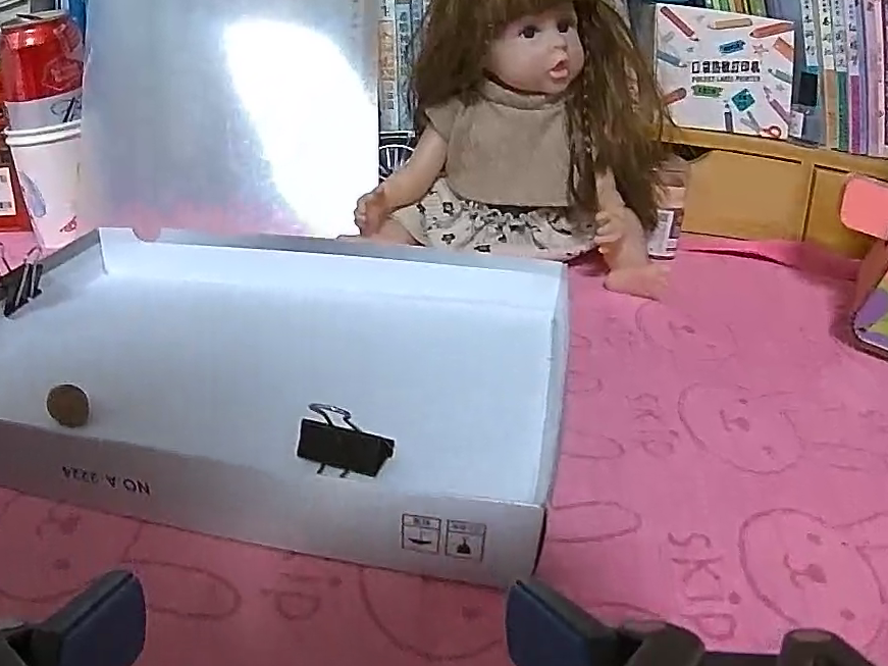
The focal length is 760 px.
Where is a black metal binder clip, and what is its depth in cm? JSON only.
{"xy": [327, 440], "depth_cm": 29.7}
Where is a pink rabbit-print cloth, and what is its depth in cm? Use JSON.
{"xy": [751, 481], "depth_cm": 28.7}
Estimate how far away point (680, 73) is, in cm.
49.9
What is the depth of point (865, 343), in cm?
38.1
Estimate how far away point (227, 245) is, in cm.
46.3
